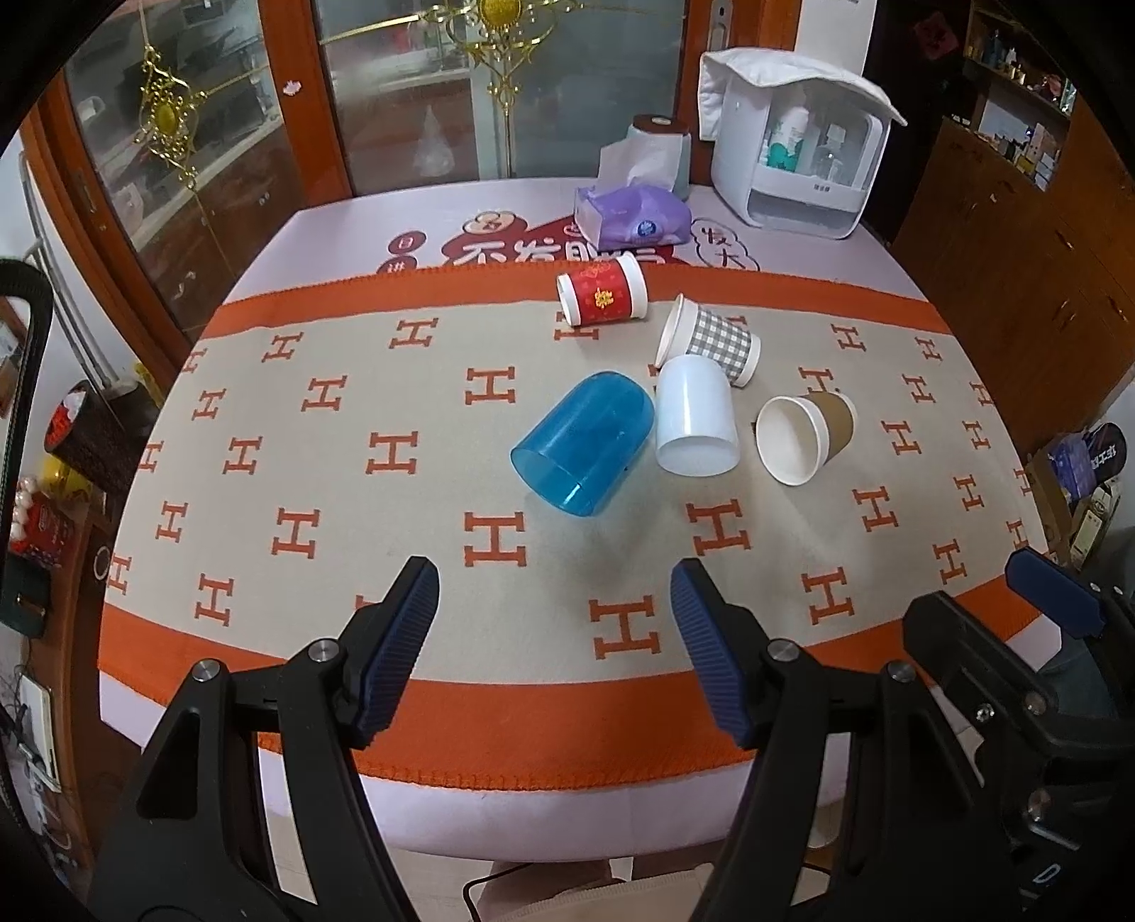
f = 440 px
Prompt: Which side of the photo, bottom or top, should a crop start from so that the white plastic cup @ (695,437) disappears before the red paper cup @ (604,289)?
Response: Bottom.

Prompt: Judging sizes from this photo as if everything were the same distance away, would you overestimate or underestimate the size of the purple tissue pack @ (628,215) relative to the blue cup @ (581,450)?
Response: Underestimate.

